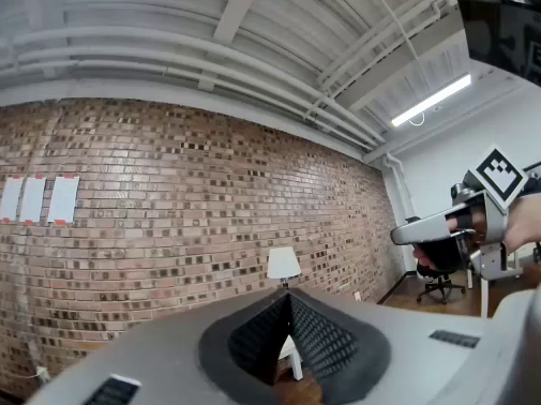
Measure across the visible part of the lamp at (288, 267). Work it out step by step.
Actual size ≈ 18.0 cm
Endpoints: (268, 267), (299, 267)
Apparent size = 299 - 268 = 31 px
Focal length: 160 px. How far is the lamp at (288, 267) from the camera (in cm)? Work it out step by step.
Distance from the camera = focal length · actual size / apparent size = 160 · 18.0 / 31 = 92.9 cm
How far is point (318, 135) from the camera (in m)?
2.036
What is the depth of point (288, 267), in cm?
88.2
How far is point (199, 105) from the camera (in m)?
1.179
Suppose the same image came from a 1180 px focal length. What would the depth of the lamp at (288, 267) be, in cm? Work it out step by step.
Distance from the camera = focal length · actual size / apparent size = 1180 · 18.0 / 31 = 685.2 cm
